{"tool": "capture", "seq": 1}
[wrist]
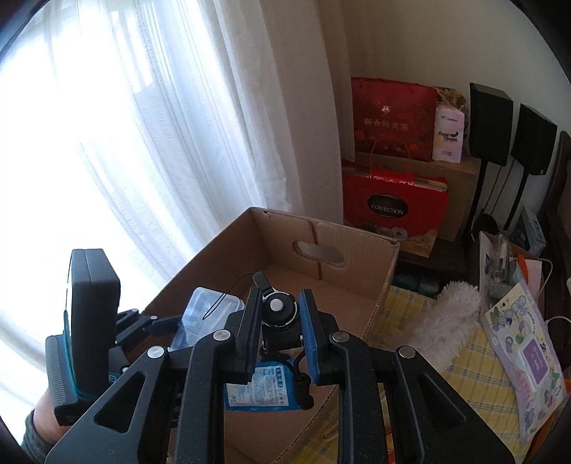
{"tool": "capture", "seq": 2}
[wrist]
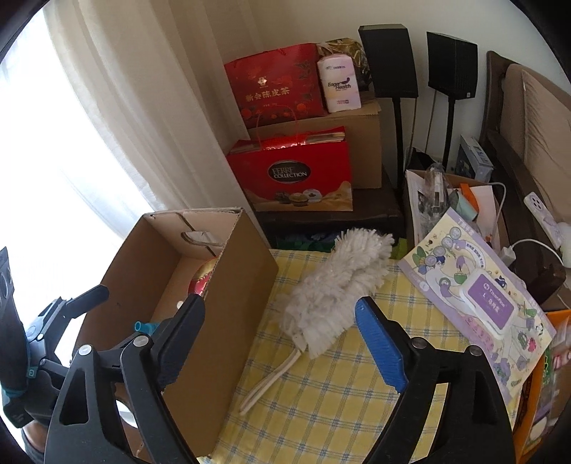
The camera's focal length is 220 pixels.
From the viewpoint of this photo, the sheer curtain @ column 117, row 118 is 218 millimeters away.
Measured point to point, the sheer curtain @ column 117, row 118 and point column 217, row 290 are 286 millimeters apart.
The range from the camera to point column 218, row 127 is 539 millimeters.
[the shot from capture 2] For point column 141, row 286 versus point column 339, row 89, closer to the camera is point column 141, row 286.
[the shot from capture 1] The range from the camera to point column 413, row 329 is 235 millimeters.
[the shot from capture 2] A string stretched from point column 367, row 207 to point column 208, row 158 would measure 467 millimeters.
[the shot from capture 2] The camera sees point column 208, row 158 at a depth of 426 millimeters.
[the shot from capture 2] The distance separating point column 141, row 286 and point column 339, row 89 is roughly 666 millimeters.
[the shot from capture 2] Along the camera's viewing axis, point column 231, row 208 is 270 millimeters out.
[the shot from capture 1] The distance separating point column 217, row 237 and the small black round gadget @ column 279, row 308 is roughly 243 millimeters.
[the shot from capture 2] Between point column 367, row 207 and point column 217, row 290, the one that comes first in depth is point column 217, row 290.
